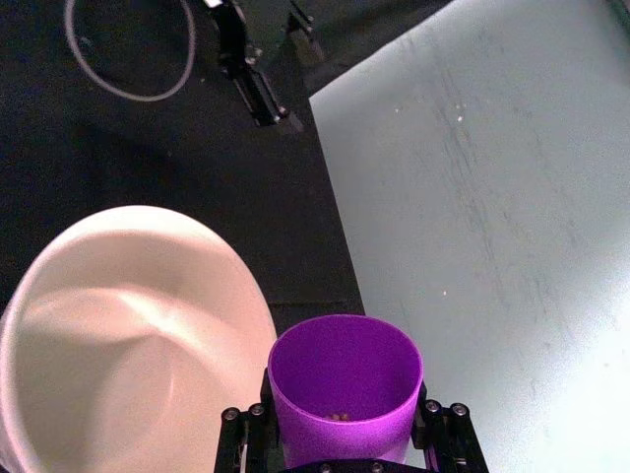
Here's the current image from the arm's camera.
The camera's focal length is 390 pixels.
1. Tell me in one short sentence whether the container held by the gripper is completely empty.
No, a few small bits are visible inside it.
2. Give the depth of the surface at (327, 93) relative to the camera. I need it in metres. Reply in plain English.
The depth of the surface at (327, 93) is 0.958 m.
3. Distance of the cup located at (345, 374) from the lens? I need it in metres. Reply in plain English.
The image puts the cup located at (345, 374) at a depth of 0.165 m.
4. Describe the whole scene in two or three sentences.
A black gripper holds a purple cup at the bottom of the view, beside a large, pale pinkish round container. Behind them is a dark surface with a loop of cable and part of a black mechanical arm near the top. A light grey, scuffed surface with a few small specks fills the right side.
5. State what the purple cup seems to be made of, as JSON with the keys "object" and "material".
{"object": "purple cup", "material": "plastic"}
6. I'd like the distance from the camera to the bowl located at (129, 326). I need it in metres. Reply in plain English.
Looking through the camera, the bowl located at (129, 326) is about 0.223 m away.
